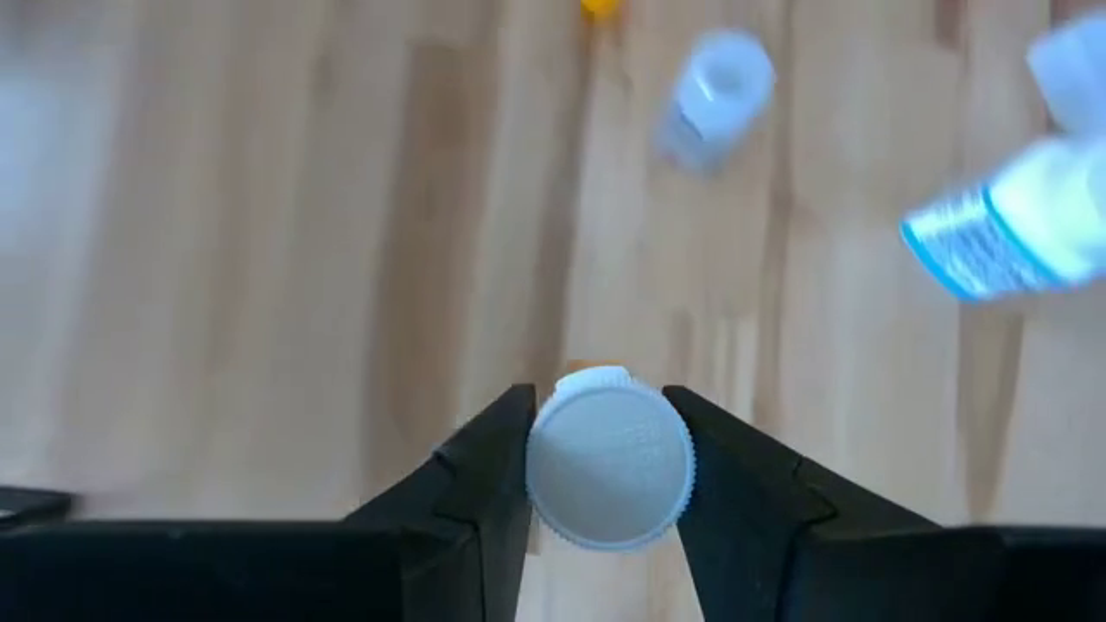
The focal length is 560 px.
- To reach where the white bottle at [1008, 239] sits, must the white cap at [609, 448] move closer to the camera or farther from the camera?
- farther
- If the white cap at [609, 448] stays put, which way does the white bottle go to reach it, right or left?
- left
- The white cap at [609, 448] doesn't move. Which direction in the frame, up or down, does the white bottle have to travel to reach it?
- down
